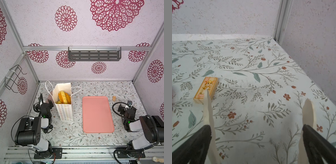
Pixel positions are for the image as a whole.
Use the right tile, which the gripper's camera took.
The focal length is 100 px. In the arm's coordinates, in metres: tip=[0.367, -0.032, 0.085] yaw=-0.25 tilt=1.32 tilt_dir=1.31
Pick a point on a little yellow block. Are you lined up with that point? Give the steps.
Little yellow block: at (208, 83)
Where the gripper would land if it went straight down: (253, 152)
Error right in the image ≈ -0.102 m
Error up in the image ≈ 0.114 m
Image right, in the arm's axes = (cos(yaw), sin(yaw)) = (cos(-0.25), sin(-0.25)) = (0.969, -0.247)
Image up, in the arm's axes = (-sin(yaw), cos(yaw)) = (0.247, 0.969)
Move = error right × image right + error up × image up = -0.102 × (0.969, -0.247) + 0.114 × (0.247, 0.969) = (-0.071, 0.136) m
New position = tip + move = (0.367, -0.032) + (-0.071, 0.136) = (0.296, 0.104) m
Length of the move = √((-0.071)² + 0.136²) = 0.153 m
Lined up (within 0.02 m)? 0.153 ≥ 0.02, so no
